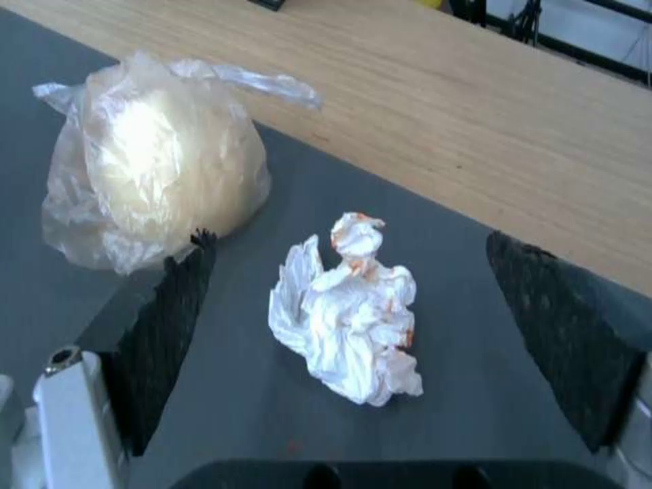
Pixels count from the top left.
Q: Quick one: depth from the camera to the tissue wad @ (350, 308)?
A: 0.153 meters
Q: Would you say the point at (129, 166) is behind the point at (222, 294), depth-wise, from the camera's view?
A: no
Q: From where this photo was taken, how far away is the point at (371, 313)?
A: 0.152 meters
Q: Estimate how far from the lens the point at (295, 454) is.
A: 0.144 meters
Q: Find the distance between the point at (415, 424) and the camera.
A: 0.158 meters
